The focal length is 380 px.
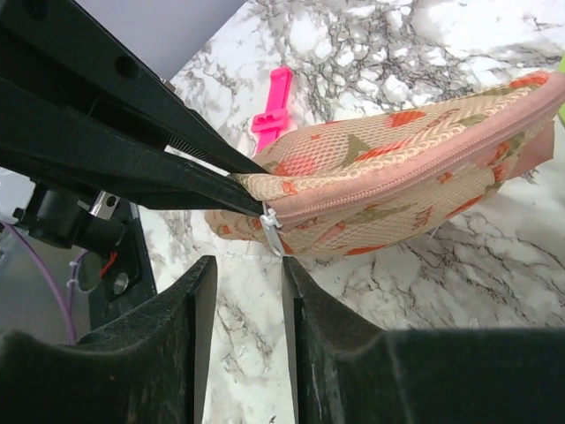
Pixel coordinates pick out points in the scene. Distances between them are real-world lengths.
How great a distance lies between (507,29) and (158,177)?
365 mm

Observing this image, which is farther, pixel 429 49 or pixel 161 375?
pixel 429 49

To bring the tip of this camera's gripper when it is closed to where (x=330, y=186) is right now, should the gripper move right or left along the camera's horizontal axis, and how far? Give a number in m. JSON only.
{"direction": "right", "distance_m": 0.030}

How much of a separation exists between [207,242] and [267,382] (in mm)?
183

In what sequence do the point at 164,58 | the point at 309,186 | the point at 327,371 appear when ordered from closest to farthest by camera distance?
the point at 327,371 < the point at 309,186 < the point at 164,58

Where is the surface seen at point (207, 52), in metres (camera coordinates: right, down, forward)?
(-0.129, -0.274, 0.653)

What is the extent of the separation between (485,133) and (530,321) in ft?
0.614

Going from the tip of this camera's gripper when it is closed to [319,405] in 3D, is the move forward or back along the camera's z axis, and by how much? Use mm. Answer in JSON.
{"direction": "back", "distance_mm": 90}

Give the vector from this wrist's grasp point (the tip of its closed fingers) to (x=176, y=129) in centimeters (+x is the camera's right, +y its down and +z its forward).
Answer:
(-2.8, -5.2, -0.1)

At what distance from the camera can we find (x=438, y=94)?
1.218 ft

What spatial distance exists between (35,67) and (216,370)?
1.073 feet

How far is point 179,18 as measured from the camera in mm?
664

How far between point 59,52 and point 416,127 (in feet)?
0.453

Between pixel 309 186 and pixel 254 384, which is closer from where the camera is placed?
pixel 309 186

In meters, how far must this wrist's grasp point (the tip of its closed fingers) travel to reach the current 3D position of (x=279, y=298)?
0.235

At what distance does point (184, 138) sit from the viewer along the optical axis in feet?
0.490

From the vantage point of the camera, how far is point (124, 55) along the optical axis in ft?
0.453

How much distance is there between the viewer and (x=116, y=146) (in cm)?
14.0

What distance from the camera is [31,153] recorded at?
0.128 m

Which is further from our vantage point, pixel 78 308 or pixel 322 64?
pixel 78 308

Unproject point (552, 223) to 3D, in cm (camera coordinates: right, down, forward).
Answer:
(19.0, 0.8, 27.7)

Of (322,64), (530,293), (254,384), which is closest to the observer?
(530,293)

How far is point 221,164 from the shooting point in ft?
0.524

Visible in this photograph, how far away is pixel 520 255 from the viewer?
279mm

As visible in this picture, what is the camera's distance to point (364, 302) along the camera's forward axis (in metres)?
0.327

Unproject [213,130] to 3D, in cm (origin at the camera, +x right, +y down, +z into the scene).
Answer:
(-2.9, -3.4, 15.8)

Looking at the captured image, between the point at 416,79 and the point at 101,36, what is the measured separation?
333 mm
